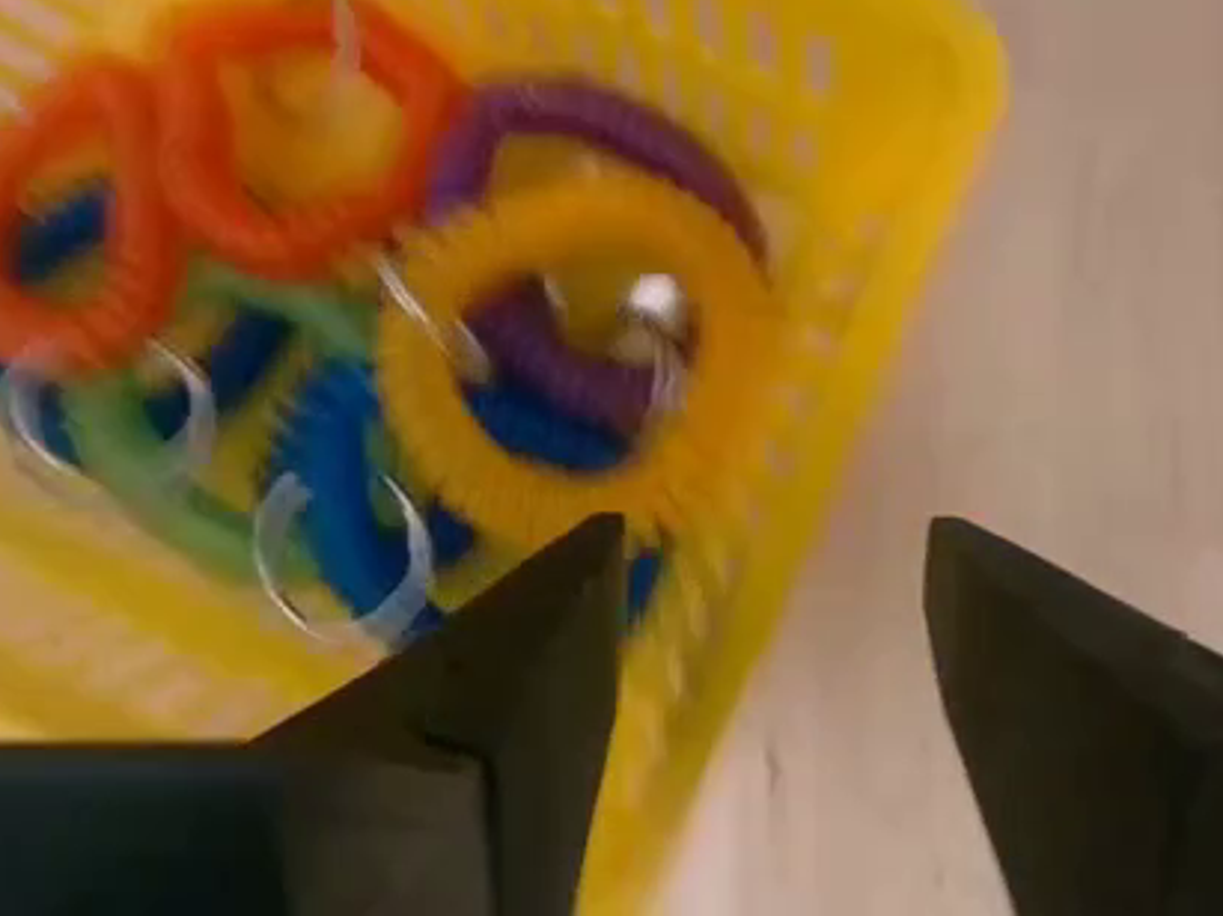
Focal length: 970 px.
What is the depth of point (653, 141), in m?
0.136
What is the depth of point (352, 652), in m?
0.154
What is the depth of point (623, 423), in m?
0.134
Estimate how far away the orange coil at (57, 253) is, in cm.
15.2
